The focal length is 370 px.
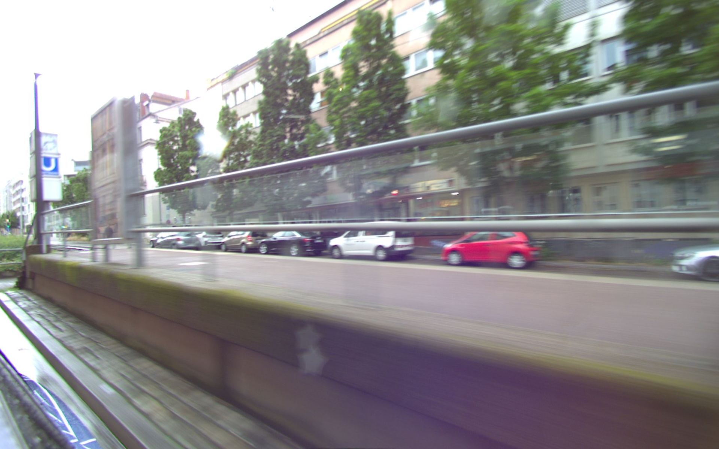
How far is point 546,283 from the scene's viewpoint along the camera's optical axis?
8955 millimetres

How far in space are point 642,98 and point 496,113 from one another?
1.60 feet

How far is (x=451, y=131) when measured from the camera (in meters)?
1.80

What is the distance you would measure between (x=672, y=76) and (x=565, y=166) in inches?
631

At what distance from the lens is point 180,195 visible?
34.9m

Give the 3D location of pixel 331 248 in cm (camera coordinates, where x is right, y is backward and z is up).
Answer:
(-110, -1887, -126)

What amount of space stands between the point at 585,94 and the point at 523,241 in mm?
12764

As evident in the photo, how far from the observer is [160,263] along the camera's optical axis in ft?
16.9

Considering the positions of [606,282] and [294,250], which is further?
[294,250]

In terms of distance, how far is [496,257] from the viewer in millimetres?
13587

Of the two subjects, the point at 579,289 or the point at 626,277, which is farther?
the point at 579,289

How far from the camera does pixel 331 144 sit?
6.55 ft

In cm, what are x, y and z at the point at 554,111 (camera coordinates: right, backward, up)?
(77, -145, 42)

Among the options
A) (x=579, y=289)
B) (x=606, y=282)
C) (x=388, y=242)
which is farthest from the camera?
(x=388, y=242)

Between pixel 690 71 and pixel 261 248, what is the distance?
22354 mm

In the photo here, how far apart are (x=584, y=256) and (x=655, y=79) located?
14.7 m

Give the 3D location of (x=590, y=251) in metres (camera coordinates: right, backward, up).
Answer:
(8.64, -13.62, -0.99)

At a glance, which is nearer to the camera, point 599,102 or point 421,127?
point 599,102

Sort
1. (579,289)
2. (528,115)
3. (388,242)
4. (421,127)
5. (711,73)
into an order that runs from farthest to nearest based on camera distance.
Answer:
1. (388,242)
2. (579,289)
3. (421,127)
4. (528,115)
5. (711,73)

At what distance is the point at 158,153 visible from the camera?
3468 centimetres

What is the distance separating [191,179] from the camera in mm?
3419

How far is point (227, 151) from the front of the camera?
29024 millimetres

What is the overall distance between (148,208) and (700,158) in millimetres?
46343
